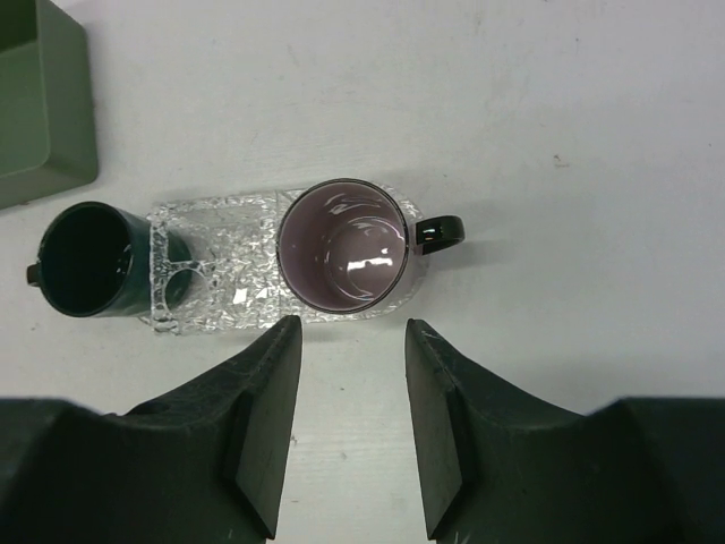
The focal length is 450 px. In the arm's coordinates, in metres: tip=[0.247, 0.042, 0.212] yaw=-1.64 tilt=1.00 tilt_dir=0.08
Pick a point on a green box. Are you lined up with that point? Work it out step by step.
Green box: at (49, 158)
Spot straight below the gripper: (414, 323)
Error right in the picture ≈ -0.315 m
Error up in the picture ≈ 0.145 m
Picture right, in the arm's axes = (cos(yaw), sin(yaw)) = (cos(-1.64), sin(-1.64)) = (-0.069, -0.998)
Picture up, in the arm's axes = (-sin(yaw), cos(yaw)) = (0.998, -0.069)
Move = error right × picture right + error up × picture up = -0.315 × (-0.069, -0.998) + 0.145 × (0.998, -0.069) = (0.166, 0.304) m
Goal = tip + move = (0.247, 0.042) + (0.166, 0.304) = (0.413, 0.346) m
Distance to move = √(0.166² + 0.304²) = 0.346 m
Lined up (within 0.02 m)? 0.346 ≥ 0.02, so no
